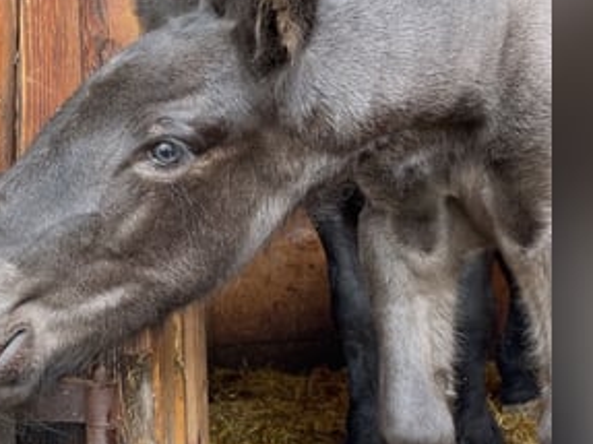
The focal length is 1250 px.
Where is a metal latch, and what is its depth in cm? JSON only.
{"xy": [83, 411], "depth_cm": 112.2}
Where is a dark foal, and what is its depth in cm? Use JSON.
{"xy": [255, 149], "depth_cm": 112.3}
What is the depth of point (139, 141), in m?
1.071
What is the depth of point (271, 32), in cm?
108.6
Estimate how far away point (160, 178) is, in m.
1.084
